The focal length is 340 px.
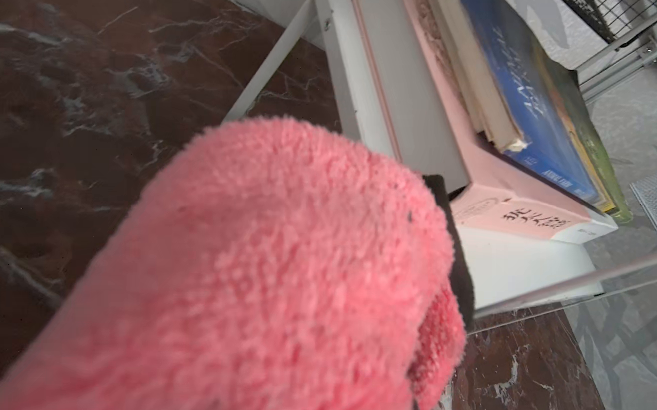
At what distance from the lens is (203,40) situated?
363mm

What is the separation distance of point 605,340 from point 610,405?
11.0 centimetres

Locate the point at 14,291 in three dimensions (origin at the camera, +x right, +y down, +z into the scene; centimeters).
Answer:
(-17.1, 4.3, 20.8)

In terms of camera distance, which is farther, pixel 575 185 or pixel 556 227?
pixel 556 227

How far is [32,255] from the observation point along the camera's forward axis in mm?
218

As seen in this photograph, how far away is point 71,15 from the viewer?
0.944ft

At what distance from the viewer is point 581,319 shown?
2.261 feet

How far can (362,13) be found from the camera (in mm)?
201

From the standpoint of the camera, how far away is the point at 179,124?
1.008 feet

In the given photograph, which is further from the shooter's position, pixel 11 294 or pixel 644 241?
pixel 644 241

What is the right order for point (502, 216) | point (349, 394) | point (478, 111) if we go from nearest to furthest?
1. point (349, 394)
2. point (478, 111)
3. point (502, 216)

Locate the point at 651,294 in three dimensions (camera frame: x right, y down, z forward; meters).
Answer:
(0.621, 0.162, 0.599)

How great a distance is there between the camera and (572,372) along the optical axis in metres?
0.572

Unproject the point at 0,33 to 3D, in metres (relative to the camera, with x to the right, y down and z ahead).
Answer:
(-0.230, -0.115, 0.252)

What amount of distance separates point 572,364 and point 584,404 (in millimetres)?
58

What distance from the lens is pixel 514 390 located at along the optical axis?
448mm

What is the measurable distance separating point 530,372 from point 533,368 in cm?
1.3

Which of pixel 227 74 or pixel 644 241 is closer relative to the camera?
pixel 227 74

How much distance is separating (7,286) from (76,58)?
0.166m

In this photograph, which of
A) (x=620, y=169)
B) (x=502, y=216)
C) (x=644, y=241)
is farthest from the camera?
(x=620, y=169)

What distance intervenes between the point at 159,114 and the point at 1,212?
0.400ft

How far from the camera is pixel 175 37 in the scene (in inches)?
13.51

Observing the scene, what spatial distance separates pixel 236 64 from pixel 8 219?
9.39 inches
